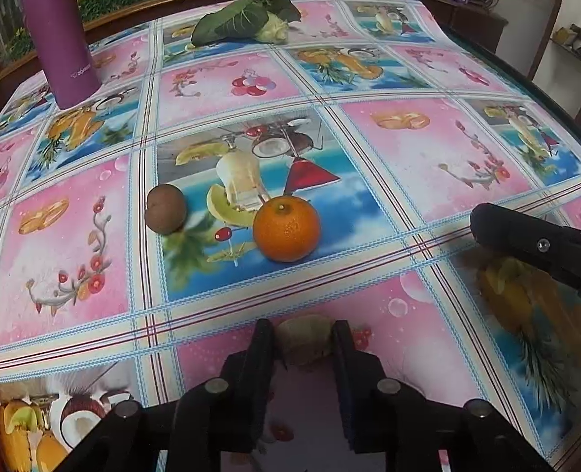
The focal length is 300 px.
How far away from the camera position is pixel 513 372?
0.361 feet

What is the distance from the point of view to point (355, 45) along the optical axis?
331 millimetres

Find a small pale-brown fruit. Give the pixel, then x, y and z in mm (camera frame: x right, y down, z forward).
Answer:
(304,341), at (5, 41, 113)

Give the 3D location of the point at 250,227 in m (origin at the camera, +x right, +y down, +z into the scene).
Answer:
(-0.022, -0.005, 0.162)

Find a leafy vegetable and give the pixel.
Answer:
(247, 20)

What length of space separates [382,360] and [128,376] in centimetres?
11.6

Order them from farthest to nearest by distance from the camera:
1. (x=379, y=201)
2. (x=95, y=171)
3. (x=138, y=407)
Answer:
(x=95, y=171) > (x=379, y=201) > (x=138, y=407)

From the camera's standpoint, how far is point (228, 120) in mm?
221

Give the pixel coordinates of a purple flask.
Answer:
(55, 19)

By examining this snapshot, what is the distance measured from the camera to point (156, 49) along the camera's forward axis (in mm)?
337

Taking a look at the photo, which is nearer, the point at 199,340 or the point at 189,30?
the point at 199,340

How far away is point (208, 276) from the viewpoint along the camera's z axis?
5.73 inches

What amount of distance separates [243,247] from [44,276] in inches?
5.27

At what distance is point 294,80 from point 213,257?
197 millimetres

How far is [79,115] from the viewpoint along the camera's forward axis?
25.3cm

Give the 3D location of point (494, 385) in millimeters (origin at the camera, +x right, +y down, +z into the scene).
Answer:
(97, 70, 108)

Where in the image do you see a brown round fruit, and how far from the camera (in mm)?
(165, 214), 149 mm

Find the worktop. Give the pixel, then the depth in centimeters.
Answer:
(404,152), 19.9 centimeters

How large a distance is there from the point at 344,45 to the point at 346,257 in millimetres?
312

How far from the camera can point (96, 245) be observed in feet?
0.514

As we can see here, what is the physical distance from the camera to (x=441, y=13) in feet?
3.188
